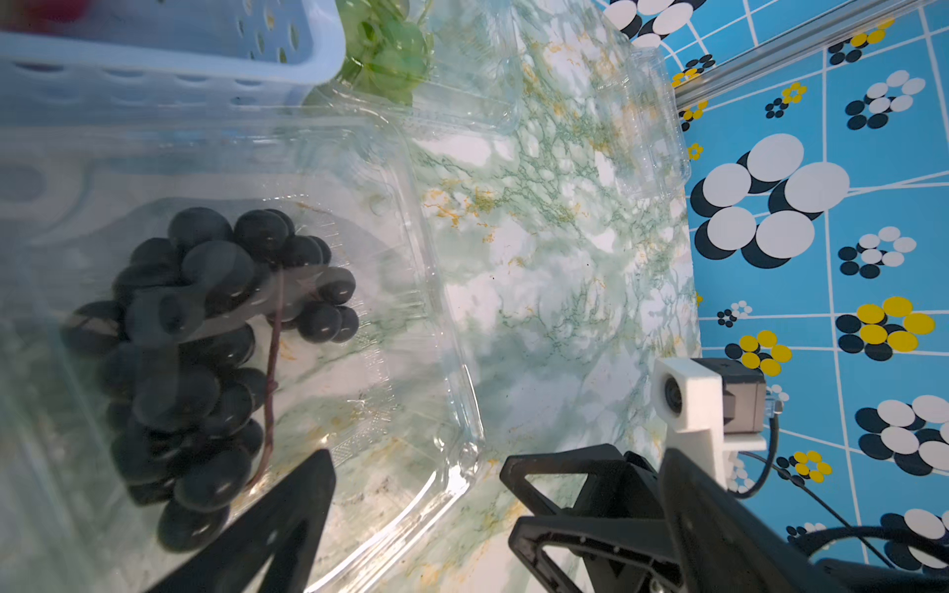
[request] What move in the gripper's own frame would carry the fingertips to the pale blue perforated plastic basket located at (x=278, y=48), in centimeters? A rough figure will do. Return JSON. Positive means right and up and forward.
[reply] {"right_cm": -8, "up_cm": 11, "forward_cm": 9}
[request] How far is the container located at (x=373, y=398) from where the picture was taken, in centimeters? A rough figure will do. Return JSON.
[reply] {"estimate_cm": 20}
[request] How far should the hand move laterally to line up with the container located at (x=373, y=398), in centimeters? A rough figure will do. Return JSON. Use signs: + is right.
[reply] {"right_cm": -7}
